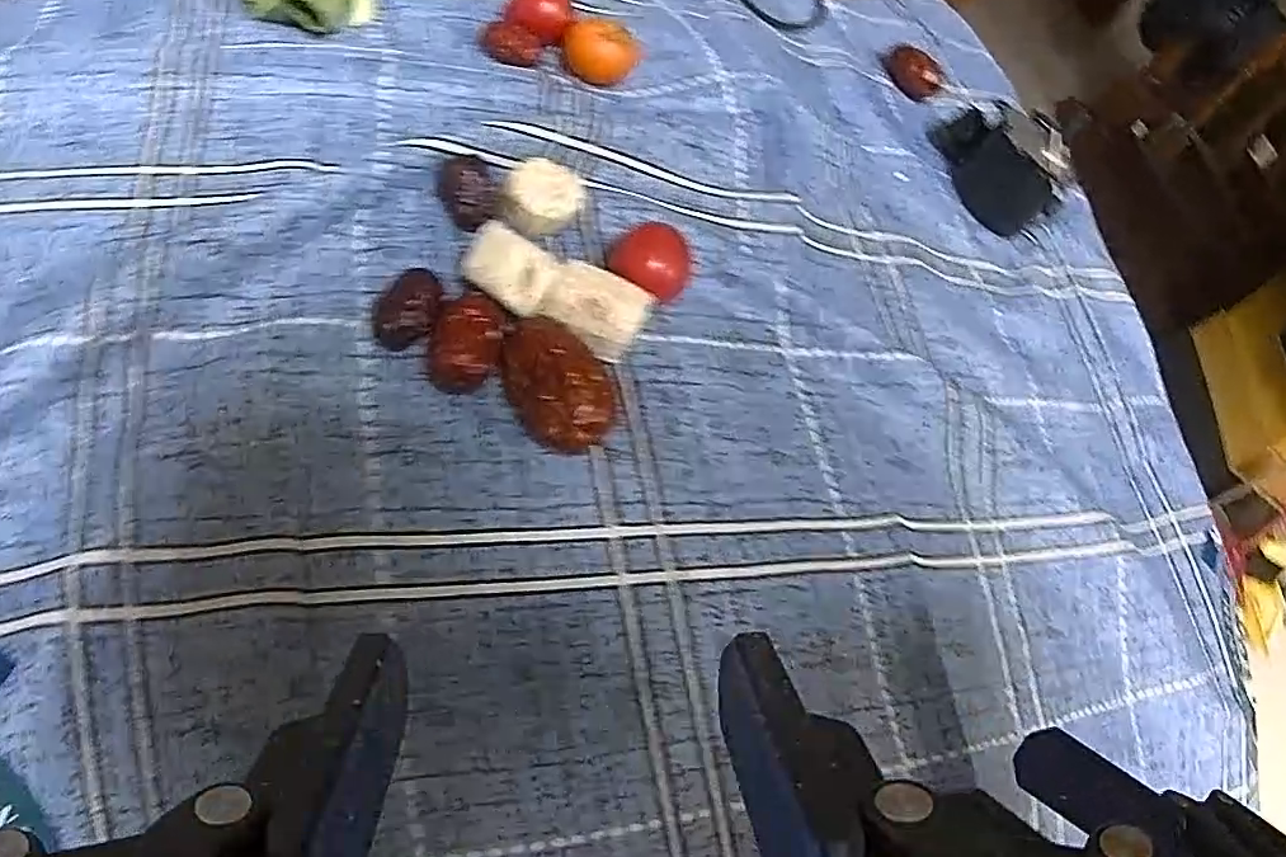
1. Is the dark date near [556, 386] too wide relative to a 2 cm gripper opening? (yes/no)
Yes
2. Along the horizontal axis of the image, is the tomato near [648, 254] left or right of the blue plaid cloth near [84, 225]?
right
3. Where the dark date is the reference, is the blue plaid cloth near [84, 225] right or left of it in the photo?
left
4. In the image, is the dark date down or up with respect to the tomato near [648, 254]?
down
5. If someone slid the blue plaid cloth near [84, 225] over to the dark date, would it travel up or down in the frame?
down
